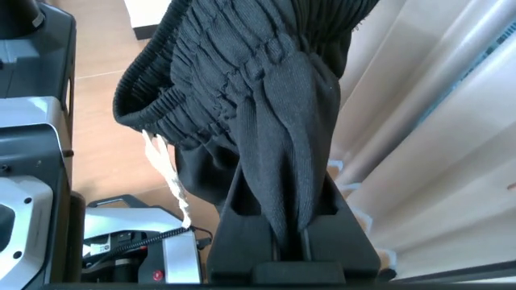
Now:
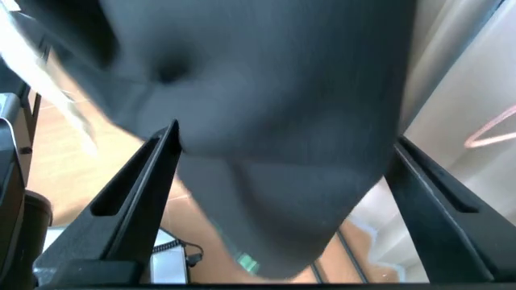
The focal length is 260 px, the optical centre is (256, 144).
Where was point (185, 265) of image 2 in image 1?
[196, 248]
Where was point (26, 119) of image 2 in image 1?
[65, 121]
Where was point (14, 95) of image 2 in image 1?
[54, 100]
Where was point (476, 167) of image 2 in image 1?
[479, 172]
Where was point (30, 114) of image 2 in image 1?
[67, 114]
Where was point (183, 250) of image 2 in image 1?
[194, 235]
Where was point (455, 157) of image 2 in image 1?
[459, 159]
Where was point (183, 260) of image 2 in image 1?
[194, 244]
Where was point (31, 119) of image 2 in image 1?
[69, 118]
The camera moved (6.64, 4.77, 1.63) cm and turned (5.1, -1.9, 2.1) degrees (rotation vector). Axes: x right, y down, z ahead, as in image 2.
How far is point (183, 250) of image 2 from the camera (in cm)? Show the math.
In image 1: (194, 235)
Lens distortion: small
Corrected for the turn = (194, 235) rotated by (-5.1, 1.9, -2.1) degrees = (205, 263)
Disparity in x = 205 - 183 = 22 px
Pixels from centre = 205 - 256 = -51 px
Depth = (focal length · move right - pixels from centre · move ahead) / disparity = (260 · 6.64 - (-51) · 1.63) / 22 = (1726.4 - (-83.13)) / 22 = 1809.53 / 22 = 82.3 cm
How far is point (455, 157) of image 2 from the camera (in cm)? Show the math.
In image 1: (459, 159)
Lens distortion: small
Corrected for the turn = (459, 159) rotated by (-5.1, 1.9, -2.1) degrees = (476, 175)
Disparity in x = 476 - 455 = 21 px
Pixels from centre = 476 - 256 = 220 px
Depth = (focal length · move right - pixels from centre · move ahead) / disparity = (260 · 6.64 - 220 · 1.63) / 21 = (1726.4 - 358.6) / 21 = 1367.8 / 21 = 65.1 cm
